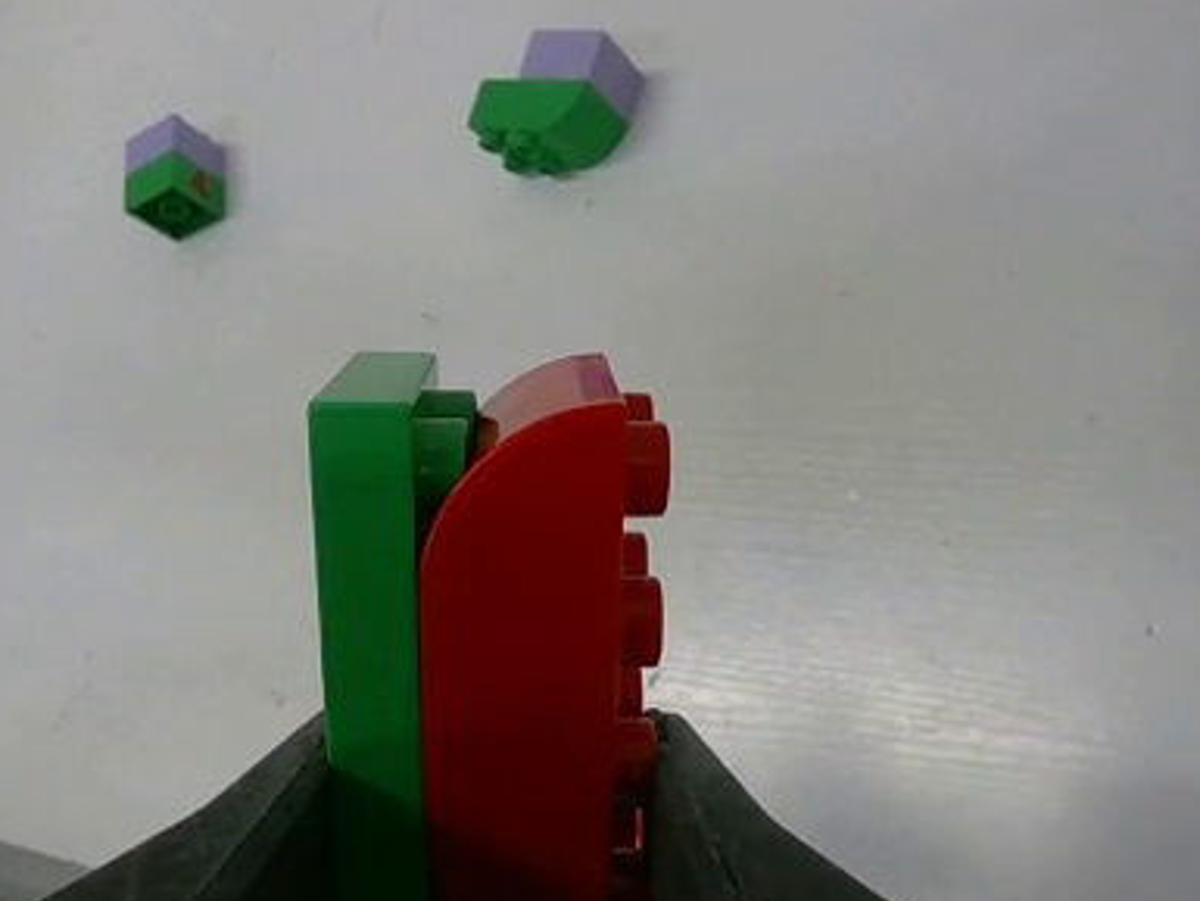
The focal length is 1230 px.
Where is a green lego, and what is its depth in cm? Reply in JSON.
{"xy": [553, 126], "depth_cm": 42.9}
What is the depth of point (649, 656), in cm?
12.3
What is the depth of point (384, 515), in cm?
11.5
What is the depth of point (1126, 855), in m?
0.315
